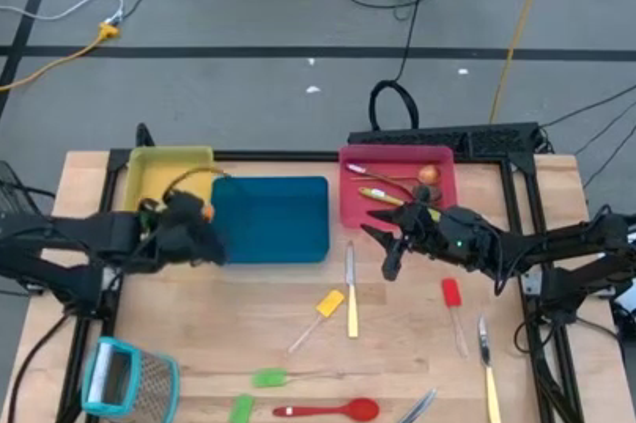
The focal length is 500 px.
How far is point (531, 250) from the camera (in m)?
0.788
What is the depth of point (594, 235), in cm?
71.5
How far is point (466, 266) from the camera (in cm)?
86.7
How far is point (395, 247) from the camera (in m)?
0.897
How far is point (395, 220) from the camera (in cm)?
93.5
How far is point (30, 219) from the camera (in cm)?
69.7
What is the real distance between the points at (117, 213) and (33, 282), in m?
0.239
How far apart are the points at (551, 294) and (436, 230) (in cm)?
23.8
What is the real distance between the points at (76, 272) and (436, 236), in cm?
64.4
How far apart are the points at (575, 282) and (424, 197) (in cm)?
29.5
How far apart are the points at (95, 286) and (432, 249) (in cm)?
61.2
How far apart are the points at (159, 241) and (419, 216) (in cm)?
41.7
